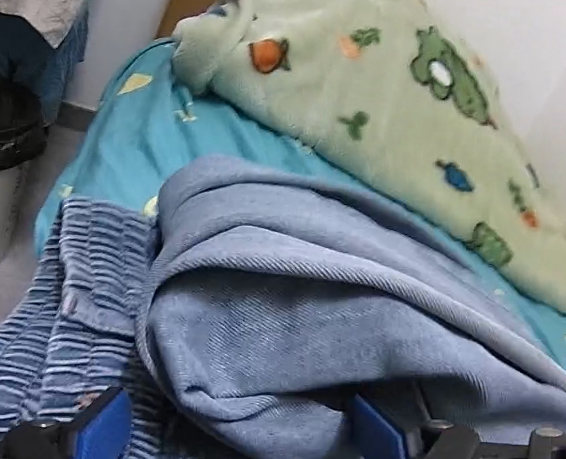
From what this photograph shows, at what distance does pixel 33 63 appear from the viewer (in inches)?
27.15

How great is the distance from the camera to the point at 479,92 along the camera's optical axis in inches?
29.64

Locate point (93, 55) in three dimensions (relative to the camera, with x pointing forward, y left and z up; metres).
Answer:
(1.078, 0.440, 0.426)

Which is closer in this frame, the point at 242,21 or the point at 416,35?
the point at 242,21

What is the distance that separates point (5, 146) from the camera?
59.6cm

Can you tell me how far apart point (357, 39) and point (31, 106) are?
0.491 metres

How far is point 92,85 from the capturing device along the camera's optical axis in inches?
44.14

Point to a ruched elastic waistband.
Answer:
[70, 306]

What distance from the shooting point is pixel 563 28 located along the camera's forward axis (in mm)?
1173

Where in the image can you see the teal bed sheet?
[124,139]

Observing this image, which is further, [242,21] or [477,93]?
[477,93]

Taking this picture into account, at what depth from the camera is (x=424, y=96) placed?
2.184 ft

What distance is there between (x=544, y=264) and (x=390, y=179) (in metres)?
0.272

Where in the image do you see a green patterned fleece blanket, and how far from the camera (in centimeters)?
(398, 92), 64.7 centimeters

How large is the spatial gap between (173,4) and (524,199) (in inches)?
30.95

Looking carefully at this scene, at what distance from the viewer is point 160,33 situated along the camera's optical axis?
1.020 meters

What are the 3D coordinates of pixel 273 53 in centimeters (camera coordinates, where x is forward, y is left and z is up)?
(59.1, 0.9, 21.8)

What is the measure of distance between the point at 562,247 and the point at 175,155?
588 millimetres

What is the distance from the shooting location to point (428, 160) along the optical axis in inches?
24.89

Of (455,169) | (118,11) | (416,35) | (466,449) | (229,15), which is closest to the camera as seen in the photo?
(466,449)
